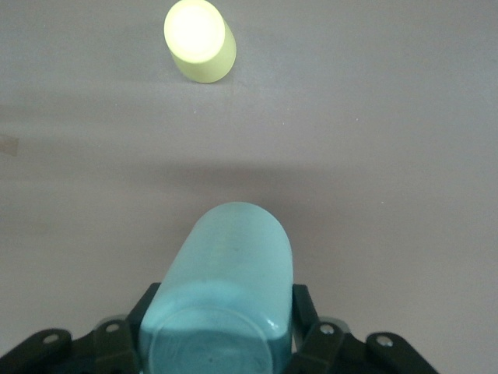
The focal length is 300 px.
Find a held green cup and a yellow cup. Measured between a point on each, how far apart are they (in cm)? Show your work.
Held green cup: pixel (229, 273), depth ~ 11.4 cm
Yellow cup: pixel (200, 40), depth ~ 27.8 cm
Offset in the image plane ~ 17.4 cm
Depth offset = 27.8 - 11.4 = 16.4 cm
Straight-line distance = sqrt(offset in the image plane**2 + depth offset**2) = sqrt(17.4**2 + 16.4**2) = 23.9 cm
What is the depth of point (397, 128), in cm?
38.6
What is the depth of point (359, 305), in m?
0.444
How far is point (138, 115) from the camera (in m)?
0.370
